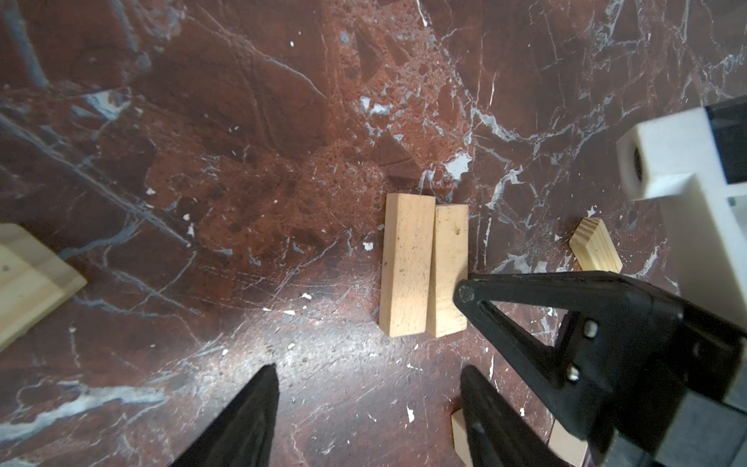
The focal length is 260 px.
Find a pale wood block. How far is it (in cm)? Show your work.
Pixel: (590, 244)
Opposite edges: (575, 256), (611, 240)
Span in the image = √((611 - 575)² + (256 - 240)²) = 39 px
Real span ≈ 3.5 cm
Distance = focal length · real span / span in the image = 260 · 3.5 / 39 = 23.3 cm
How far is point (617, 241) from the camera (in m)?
0.26
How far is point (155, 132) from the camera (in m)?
0.11
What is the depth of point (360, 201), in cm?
14.7
